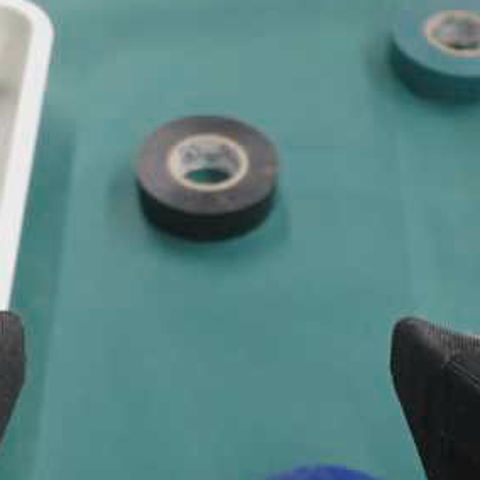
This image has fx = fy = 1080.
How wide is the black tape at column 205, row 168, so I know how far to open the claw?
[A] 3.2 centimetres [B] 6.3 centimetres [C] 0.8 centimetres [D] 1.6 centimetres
[B]
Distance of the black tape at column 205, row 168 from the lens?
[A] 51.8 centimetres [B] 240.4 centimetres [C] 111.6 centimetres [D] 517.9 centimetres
[A]
